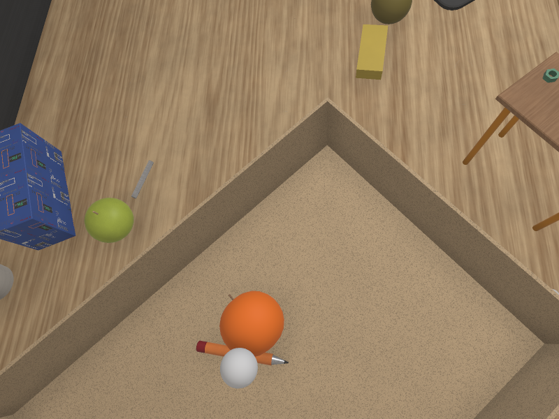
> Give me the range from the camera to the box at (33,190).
~52.9 centimeters
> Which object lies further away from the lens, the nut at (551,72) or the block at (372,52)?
the block
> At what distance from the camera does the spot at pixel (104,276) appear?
~56.5 centimeters
